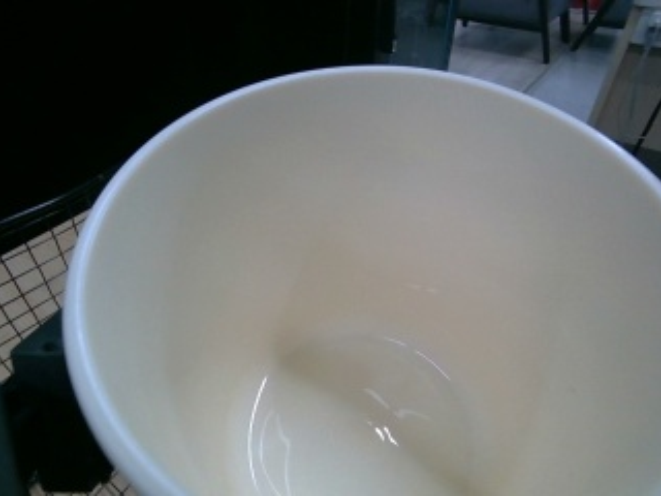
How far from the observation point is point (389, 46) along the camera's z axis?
52.61 inches

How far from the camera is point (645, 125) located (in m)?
1.220

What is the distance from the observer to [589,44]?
9.731 feet

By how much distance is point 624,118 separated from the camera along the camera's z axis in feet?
4.077

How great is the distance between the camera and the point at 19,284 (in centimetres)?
42.7
